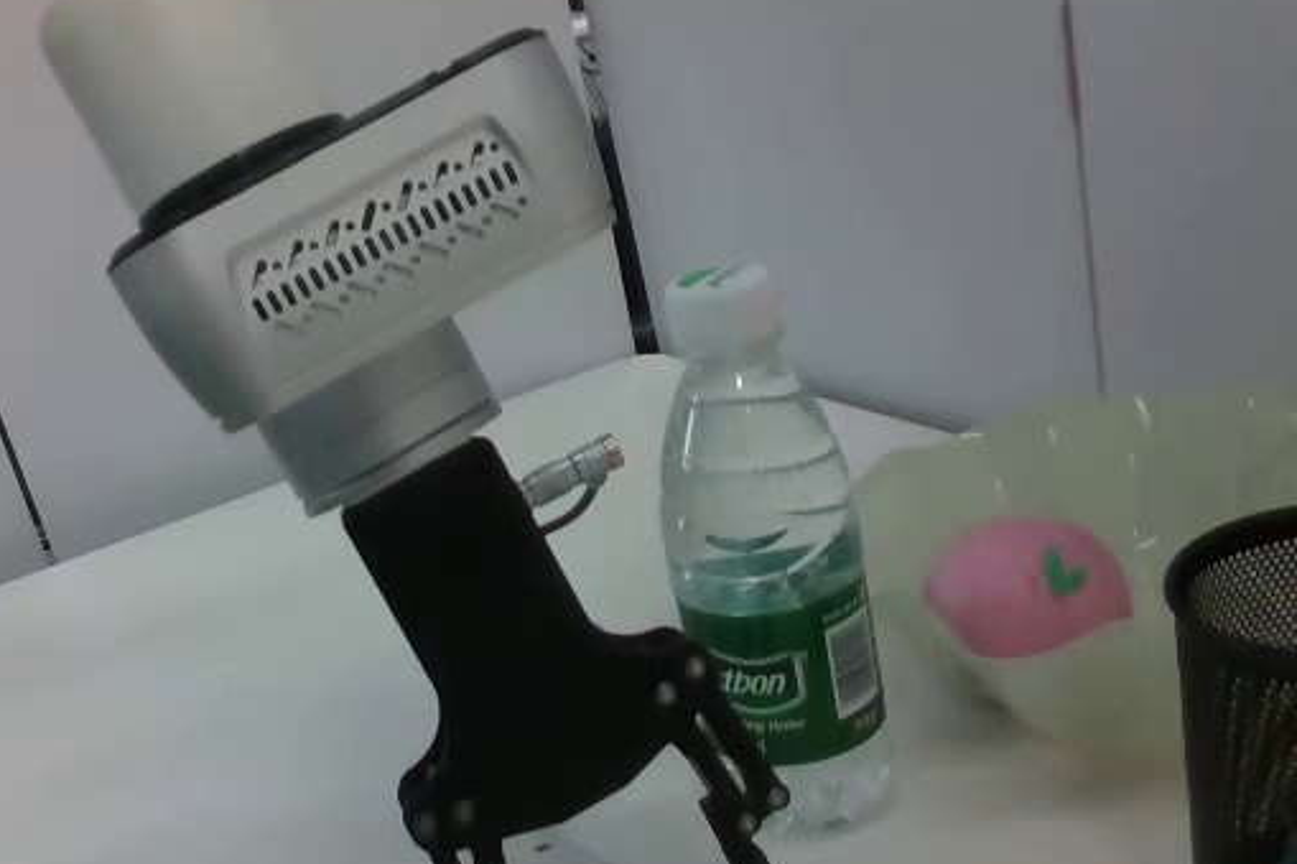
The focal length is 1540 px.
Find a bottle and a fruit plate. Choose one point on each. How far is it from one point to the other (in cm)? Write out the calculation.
Bottle: at (768, 574), depth ≈ 45.6 cm
Fruit plate: at (1196, 470), depth ≈ 60.2 cm
Difference across the image ≈ 19.3 cm
Depth difference = 60.2 - 45.6 = 14.6 cm
Straight-line distance = sqrt(difference across the image^2 + depth difference^2) = sqrt(19.3^2 + 14.6^2) = 24.2 cm
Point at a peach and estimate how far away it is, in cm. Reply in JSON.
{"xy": [1030, 592], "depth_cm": 50.8}
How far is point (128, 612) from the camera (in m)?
0.81
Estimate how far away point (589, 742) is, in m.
0.38
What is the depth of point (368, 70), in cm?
92.4
